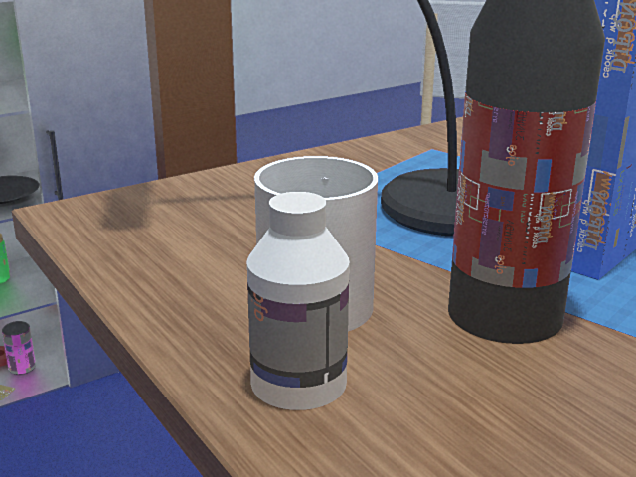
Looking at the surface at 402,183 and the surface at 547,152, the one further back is the surface at 402,183.
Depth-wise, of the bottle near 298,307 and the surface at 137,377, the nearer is the bottle near 298,307.
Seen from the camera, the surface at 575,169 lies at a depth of 19 inches.
